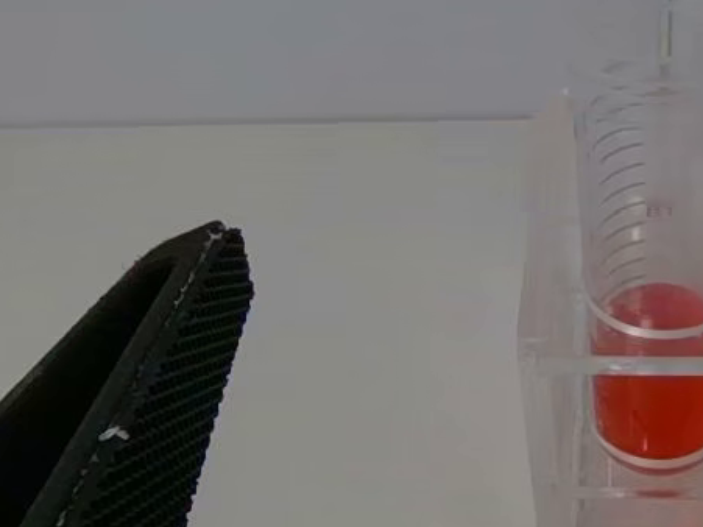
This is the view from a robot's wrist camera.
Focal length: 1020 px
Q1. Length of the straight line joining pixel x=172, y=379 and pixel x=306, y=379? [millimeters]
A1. 171 mm

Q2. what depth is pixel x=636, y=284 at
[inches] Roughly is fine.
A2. Depth: 8 in.

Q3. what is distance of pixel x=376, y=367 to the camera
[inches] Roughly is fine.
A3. That's 11 in.

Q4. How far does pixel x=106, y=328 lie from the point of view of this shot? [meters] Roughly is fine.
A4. About 0.11 m from the camera.

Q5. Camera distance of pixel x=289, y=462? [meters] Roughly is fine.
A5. The camera is 0.26 m from pixel x=289, y=462.

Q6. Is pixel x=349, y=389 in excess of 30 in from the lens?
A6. no

